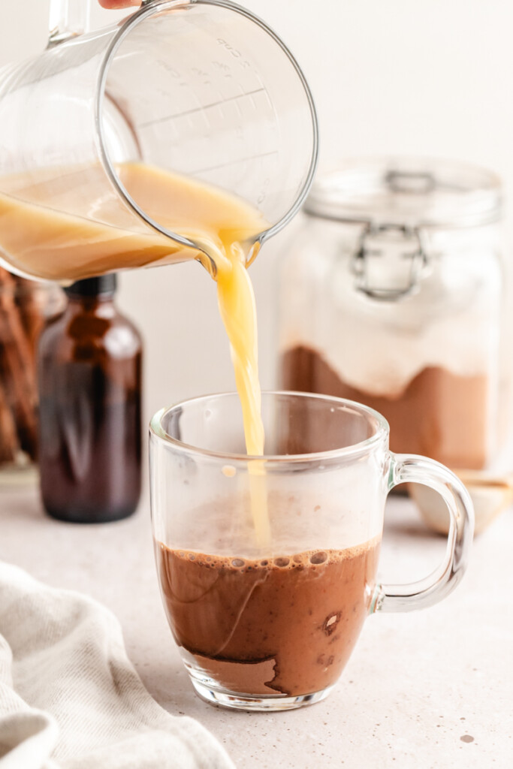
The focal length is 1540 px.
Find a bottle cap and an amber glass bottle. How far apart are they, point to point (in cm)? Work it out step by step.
Bottle cap: pixel (94, 286), depth ≈ 72.6 cm
Amber glass bottle: pixel (91, 407), depth ≈ 73.6 cm
Offset in the image plane ≈ 5.7 cm
Depth offset = 73.6 - 72.6 = 1.0 cm
Straight-line distance = √(offset in the image plane² + depth offset²) = √(5.7² + 1.0²) = 5.8 cm
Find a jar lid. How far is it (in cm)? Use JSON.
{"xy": [408, 193], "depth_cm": 79.4}
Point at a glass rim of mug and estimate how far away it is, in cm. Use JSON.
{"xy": [279, 459], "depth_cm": 55.2}
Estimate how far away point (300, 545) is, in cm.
56.4
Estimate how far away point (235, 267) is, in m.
0.613
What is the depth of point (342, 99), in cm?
81.9
